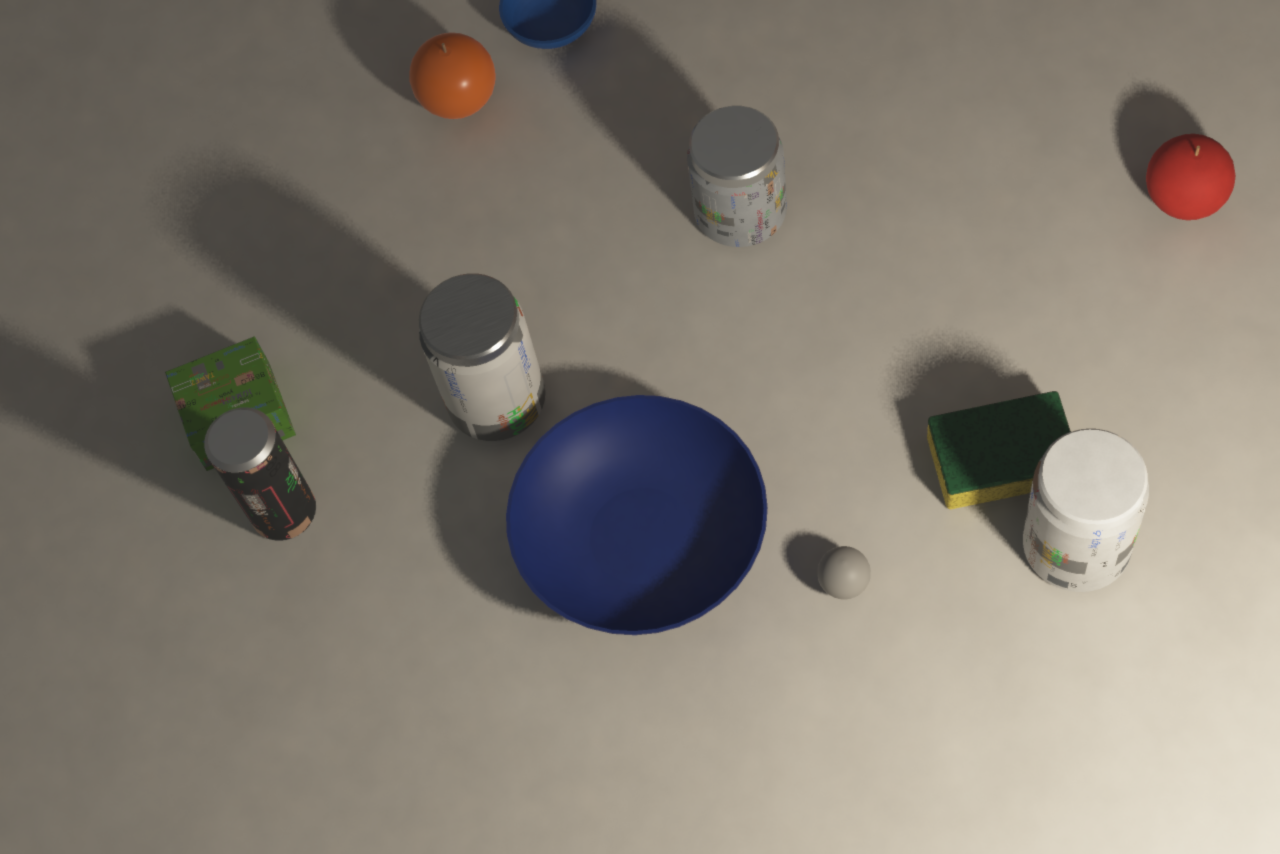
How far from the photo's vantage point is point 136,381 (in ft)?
5.438

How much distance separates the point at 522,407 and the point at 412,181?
27.0cm

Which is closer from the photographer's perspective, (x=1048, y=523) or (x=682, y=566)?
(x=1048, y=523)

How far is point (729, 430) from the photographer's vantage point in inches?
60.21

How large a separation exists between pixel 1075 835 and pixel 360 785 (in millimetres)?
518

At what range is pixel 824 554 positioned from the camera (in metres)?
1.499

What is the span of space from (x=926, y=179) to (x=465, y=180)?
0.390 m

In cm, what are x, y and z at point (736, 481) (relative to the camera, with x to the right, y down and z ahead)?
(7.4, 4.2, 153.6)

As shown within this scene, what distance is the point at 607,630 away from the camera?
57.69 inches

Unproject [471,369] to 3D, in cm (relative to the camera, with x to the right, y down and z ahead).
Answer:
(-12.5, -4.3, 149.4)

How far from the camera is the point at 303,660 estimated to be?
5.022 ft

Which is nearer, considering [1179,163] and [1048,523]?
[1048,523]

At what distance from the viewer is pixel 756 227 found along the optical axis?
64.18 inches

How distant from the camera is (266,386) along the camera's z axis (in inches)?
62.56

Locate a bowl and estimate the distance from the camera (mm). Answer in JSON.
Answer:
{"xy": [636, 515], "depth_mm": 1554}

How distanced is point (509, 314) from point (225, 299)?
318 millimetres

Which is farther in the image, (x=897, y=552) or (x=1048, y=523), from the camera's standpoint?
(x=897, y=552)

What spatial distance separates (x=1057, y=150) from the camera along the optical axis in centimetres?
167.2
